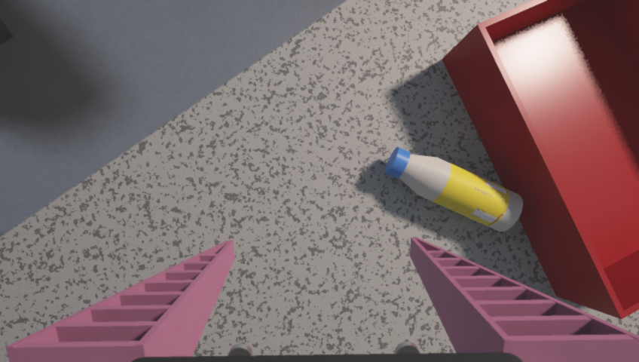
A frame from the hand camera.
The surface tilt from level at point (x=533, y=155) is 90°.
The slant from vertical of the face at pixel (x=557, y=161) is 90°.
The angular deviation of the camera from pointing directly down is 6°.
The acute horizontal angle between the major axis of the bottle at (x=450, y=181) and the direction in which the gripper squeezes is 25°.
